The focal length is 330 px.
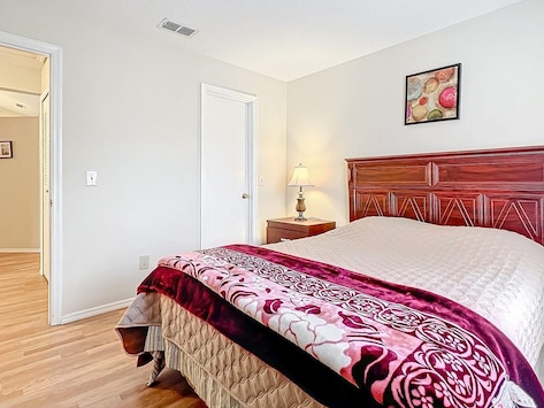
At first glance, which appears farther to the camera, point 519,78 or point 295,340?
point 519,78

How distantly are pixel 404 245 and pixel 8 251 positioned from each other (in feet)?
18.6

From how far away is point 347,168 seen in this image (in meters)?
3.26

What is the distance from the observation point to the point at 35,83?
3728mm

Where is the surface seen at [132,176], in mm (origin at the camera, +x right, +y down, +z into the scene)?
(-1189, -244, 2900)

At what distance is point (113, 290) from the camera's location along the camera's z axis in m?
2.86

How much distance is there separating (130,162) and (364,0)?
2.23m

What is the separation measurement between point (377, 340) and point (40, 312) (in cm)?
296

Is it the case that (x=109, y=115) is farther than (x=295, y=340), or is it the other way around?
(x=109, y=115)

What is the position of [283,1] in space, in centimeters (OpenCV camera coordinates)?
(9, -143, 226)

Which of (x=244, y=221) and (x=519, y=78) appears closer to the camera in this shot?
(x=519, y=78)

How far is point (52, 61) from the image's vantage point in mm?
2466

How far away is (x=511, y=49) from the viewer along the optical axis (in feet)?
7.30

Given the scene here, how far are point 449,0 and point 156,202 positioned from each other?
9.23 feet

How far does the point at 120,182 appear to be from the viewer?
2.84 metres

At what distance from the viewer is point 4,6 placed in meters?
2.27

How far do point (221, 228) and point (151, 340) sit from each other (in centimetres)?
187

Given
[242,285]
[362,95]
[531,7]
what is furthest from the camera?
[362,95]

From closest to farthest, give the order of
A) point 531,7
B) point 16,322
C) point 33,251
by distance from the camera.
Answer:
point 531,7 → point 16,322 → point 33,251

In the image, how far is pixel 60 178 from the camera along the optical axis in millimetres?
2546

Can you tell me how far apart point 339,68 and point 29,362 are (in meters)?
3.44

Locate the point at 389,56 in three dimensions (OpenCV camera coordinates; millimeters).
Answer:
(1084, -1355, 2925)

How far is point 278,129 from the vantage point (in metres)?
3.96
